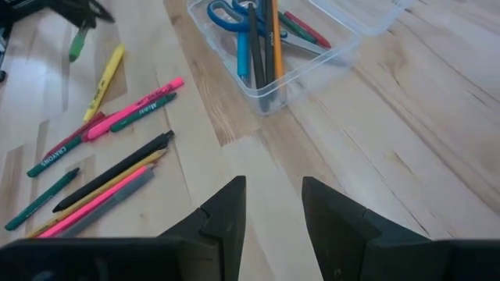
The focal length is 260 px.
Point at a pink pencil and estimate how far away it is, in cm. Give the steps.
Position in the image: (101, 128)
Edges: (87, 137), (181, 78)
Size in pixels = √((181 - 87)² + (137 - 78)²) = 111 px
True size ≈ 13.1 cm
Distance from the camera = focal length · true size / size in pixels = 260 · 13.1 / 111 = 30.7 cm
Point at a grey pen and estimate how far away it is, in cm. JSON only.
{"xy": [72, 231], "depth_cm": 24.5}
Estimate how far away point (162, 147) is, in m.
0.27
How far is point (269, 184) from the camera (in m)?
0.22
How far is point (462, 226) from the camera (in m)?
0.17
